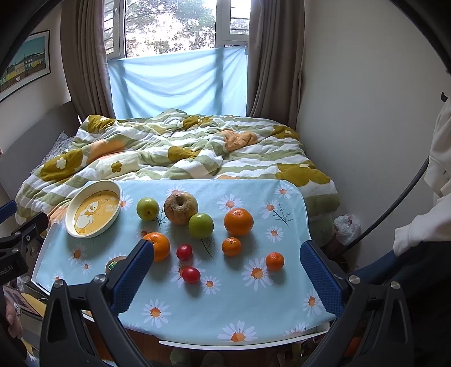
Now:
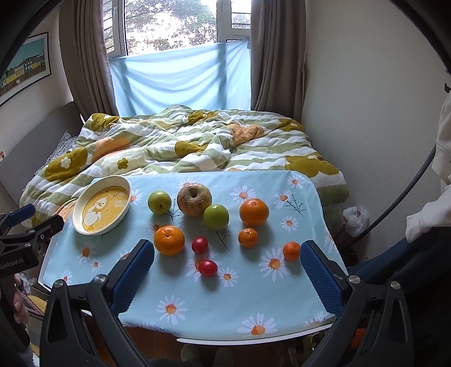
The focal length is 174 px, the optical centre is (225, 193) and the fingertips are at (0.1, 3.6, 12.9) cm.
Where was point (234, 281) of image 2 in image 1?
[216, 289]
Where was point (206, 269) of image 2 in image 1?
[189, 276]
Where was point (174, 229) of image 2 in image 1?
[160, 236]
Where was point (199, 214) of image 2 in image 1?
[185, 222]
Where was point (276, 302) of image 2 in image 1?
[257, 311]
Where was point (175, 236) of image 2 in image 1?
[161, 243]
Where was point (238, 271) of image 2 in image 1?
[221, 279]
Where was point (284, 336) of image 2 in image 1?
[266, 344]
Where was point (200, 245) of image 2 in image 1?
[184, 252]
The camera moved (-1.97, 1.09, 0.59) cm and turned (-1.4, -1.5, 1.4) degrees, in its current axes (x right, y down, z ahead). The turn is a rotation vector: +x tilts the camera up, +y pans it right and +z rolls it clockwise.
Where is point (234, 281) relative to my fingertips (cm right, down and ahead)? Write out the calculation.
Match in image 1: (216, 289)
Lens distortion: too large to triangulate
Depth: about 27.5 cm
Right of the camera: about 1.4 cm
Down from the camera: about 15.5 cm
Offset = (right, down, depth) - fingertips = (1.4, 15.5, 27.5) - (0.1, 3.6, 12.9) = (1.3, 11.9, 14.6) cm
Would the fingertips close on that exact spot? no
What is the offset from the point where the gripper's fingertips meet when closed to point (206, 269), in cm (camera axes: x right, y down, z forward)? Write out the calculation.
Match in image 1: (189, 276)
Lens distortion: too large to triangulate
Depth: about 26.9 cm
Right of the camera: about -3.3 cm
Down from the camera: about 12.7 cm
Offset = (right, down, depth) - fingertips = (-3.3, 12.7, 26.9) - (0.1, 3.6, 12.9) = (-3.4, 9.1, 14.0) cm
Would the fingertips close on that exact spot? no
